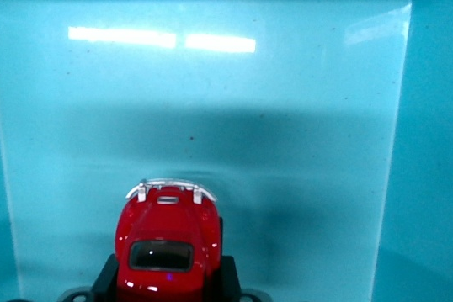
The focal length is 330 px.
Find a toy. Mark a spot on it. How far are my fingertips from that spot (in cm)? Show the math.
Where the fingertips would meet: pixel (173, 274), depth ≈ 16.4 cm
Toy: pixel (168, 256), depth ≈ 12.3 cm
Ahead = object depth - fingertip depth = 12.3 - 16.4 = -4.1 cm
Right of the fingertips ≈ 0.1 cm
Down from the fingertips ≈ -2.2 cm
Distance = √(ahead² + right² + down²) = √((-4.1)² + 0.1² + (-2.2)²) = 4.7 cm
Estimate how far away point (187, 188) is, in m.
0.15
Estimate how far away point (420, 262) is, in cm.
16.1
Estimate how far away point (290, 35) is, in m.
0.17
